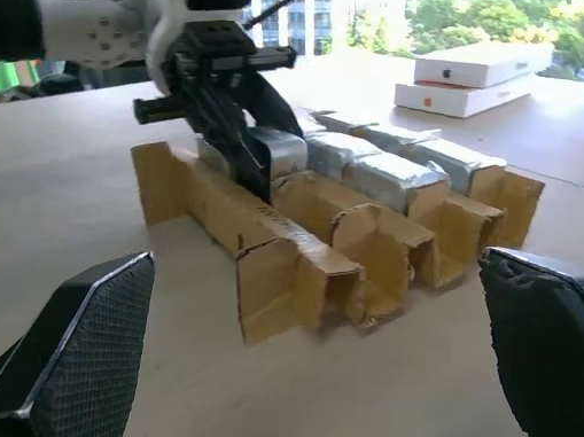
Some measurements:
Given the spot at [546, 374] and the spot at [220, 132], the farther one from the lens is the spot at [220, 132].
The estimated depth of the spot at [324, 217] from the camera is 24 cm.
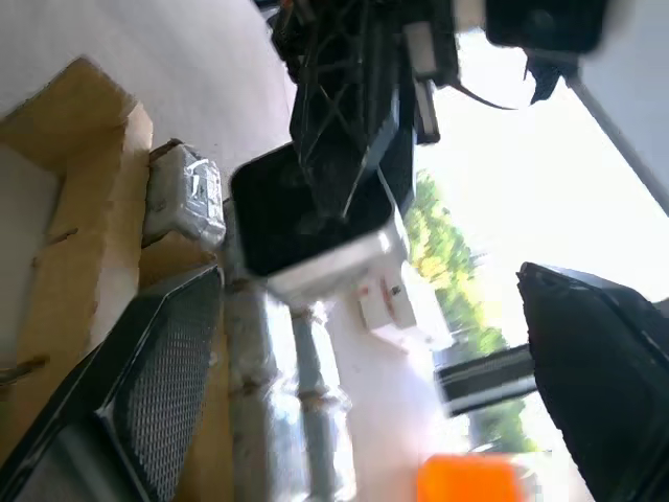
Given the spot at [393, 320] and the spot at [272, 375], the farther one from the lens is the spot at [393, 320].
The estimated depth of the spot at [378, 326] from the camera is 40 cm.
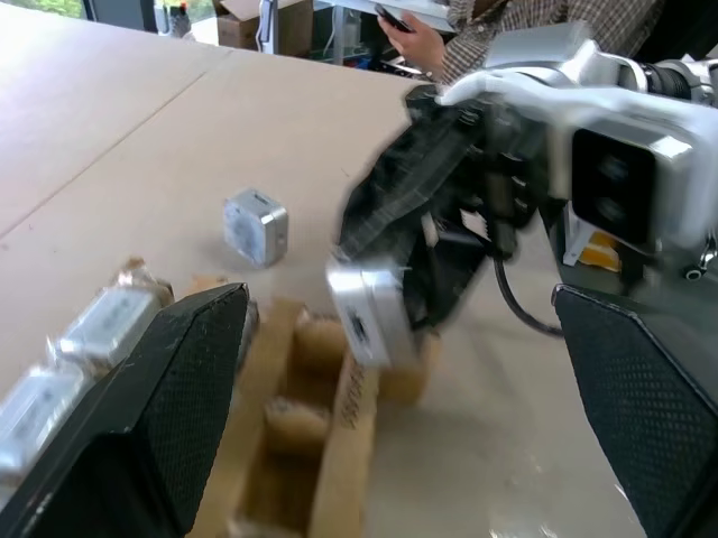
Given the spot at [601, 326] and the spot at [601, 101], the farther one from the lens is the spot at [601, 101].
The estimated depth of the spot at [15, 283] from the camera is 25 cm.
